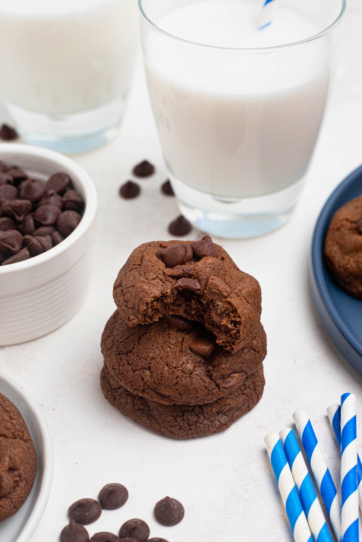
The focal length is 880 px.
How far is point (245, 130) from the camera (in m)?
0.381
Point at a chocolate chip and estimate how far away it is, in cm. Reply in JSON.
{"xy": [84, 511], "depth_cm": 31.9}
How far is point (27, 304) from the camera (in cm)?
36.7
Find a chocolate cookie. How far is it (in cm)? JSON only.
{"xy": [176, 361], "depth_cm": 33.2}
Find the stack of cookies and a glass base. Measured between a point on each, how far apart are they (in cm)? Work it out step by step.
Stack of cookies: at (183, 340), depth ~ 33.7 cm
Glass base: at (236, 211), depth ~ 42.0 cm
Difference across the image ~ 6.1 cm
Depth difference = 42.0 - 33.7 = 8.3 cm
Total distance = sqrt(difference across the image**2 + depth difference**2) = sqrt(6.1**2 + 8.3**2) = 10.3 cm
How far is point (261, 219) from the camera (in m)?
0.429
